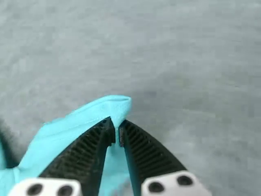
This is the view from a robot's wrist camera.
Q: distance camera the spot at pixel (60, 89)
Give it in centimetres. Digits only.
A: 21.8
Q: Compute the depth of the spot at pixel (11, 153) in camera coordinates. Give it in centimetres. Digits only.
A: 22.1
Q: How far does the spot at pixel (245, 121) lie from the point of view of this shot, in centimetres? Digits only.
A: 20.6
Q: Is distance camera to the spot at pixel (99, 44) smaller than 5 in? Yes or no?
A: no
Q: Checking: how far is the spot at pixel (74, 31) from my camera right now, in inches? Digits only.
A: 8.4
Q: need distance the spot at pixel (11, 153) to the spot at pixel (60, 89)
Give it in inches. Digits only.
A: 3.8
